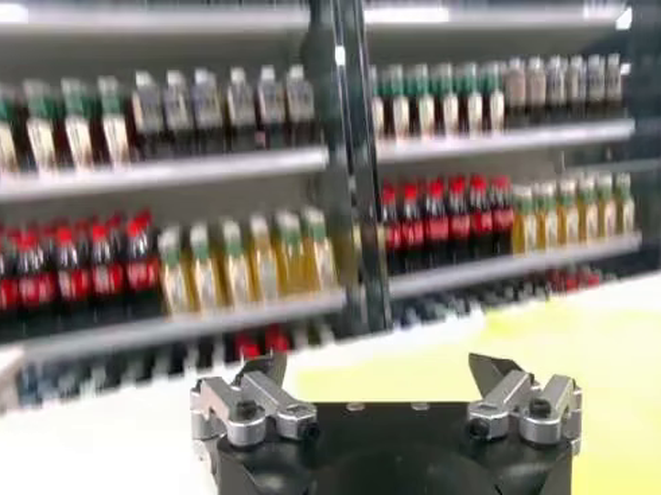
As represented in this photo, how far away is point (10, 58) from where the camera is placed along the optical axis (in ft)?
2.907

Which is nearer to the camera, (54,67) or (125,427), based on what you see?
(125,427)

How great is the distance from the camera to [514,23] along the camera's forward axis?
1.030m

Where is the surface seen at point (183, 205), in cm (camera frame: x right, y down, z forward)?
(-34.0, -9.8, 104.9)

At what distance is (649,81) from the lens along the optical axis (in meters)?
1.191

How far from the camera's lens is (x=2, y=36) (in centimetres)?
81.7

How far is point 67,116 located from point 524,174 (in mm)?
1138

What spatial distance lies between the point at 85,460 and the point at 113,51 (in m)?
0.853

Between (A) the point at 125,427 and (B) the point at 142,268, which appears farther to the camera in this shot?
(B) the point at 142,268

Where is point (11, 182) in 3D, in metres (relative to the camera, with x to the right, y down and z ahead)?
(-0.567, -0.116, 0.814)

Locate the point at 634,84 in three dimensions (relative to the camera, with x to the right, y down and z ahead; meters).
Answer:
(0.883, -0.474, 1.227)

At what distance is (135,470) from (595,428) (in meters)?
0.344

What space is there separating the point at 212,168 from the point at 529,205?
2.416 feet

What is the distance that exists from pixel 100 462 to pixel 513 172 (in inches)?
47.74

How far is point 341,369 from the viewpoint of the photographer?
42.8cm

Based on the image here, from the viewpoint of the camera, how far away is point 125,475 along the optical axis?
0.315 m

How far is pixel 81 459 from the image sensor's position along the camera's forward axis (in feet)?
1.096

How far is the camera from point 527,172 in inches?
49.68

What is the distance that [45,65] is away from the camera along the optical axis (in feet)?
3.041

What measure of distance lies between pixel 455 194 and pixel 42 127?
83.6cm
